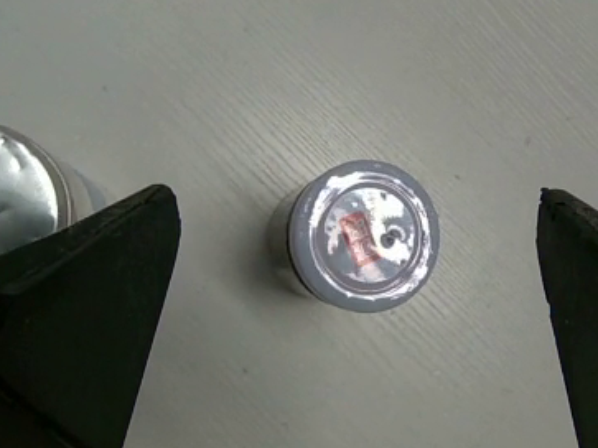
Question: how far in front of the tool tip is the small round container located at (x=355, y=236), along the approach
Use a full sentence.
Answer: Projected onto the approach axis, the distance from the fingertips to the small round container located at (x=355, y=236) comes to 1.9 inches.

